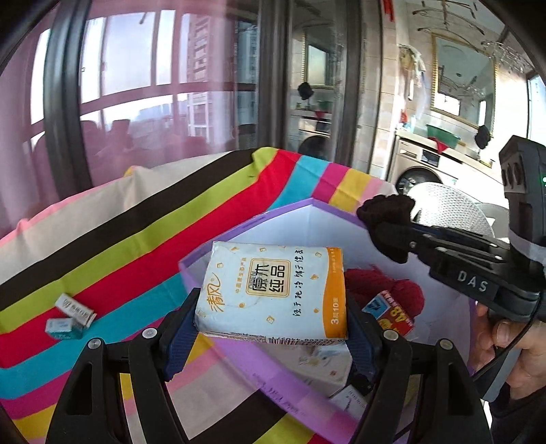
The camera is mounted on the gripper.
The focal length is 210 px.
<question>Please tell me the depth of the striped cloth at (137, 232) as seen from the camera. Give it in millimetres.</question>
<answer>Depth: 312 millimetres.</answer>
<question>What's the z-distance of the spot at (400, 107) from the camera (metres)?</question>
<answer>Looks like 1.127 metres.</answer>
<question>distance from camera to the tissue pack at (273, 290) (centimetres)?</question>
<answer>Depth: 9.7 centimetres.</answer>
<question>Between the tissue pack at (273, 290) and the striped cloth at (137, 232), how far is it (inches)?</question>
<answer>They're about 12.5 inches apart.</answer>
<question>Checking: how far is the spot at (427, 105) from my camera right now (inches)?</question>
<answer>I'd estimate 45.0 inches.</answer>
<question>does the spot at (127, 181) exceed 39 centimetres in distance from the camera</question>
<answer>no</answer>
